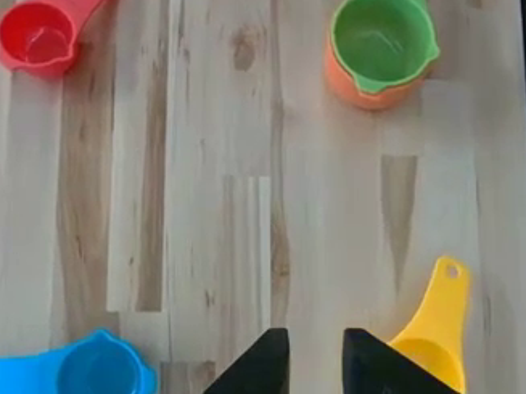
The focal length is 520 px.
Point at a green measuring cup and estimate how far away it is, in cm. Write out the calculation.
Pixel: (383, 28)
Endpoints: (331, 39), (431, 22)
Apparent size = √((431 - 331)² + (39 - 22)²) = 101 px
True size ≈ 7.8 cm
Depth = focal length × true size / apparent size = 520 × 7.8 / 101 = 40.2 cm
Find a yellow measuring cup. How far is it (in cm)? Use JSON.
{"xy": [428, 340], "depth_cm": 38.7}
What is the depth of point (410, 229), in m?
0.438
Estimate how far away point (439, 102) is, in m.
0.452
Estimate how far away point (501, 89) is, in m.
0.456
